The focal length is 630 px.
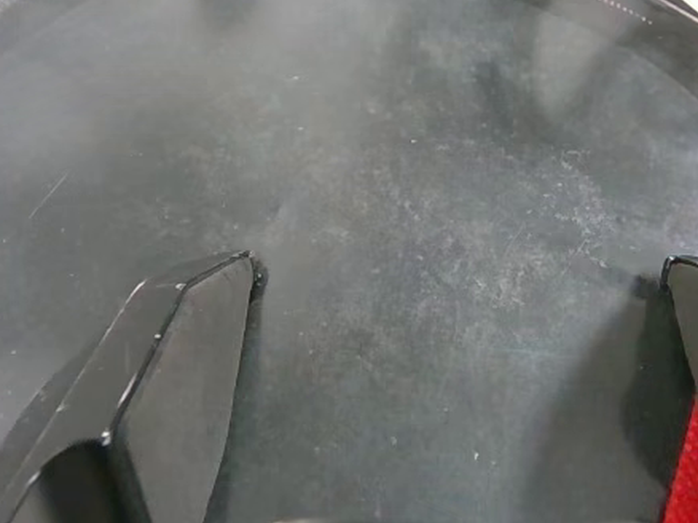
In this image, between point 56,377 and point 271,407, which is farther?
point 271,407

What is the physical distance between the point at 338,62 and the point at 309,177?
0.097 ft

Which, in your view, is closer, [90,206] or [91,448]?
[91,448]

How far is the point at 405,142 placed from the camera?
125mm

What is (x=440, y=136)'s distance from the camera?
0.125 meters

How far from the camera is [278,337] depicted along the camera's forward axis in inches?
4.33

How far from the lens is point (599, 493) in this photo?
0.097 meters

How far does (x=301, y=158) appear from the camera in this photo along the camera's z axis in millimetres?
124

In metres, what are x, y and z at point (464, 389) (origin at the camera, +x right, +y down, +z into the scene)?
(0.019, 0.021, 0.104)

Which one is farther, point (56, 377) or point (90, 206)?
point (90, 206)

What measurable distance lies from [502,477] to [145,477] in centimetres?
5.5

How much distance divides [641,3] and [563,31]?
0.059ft

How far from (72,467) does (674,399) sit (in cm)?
8.7

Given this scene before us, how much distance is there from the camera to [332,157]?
0.124 metres

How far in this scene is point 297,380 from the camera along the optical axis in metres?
0.107

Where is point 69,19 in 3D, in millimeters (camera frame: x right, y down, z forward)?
(-60, -53, 139)

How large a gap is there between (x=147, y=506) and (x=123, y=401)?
12 mm

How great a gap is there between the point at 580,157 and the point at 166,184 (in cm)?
8.1

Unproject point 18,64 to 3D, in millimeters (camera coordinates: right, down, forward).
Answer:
(-68, -41, 134)

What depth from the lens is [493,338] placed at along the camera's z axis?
10.7cm

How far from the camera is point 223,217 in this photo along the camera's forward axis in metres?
0.120
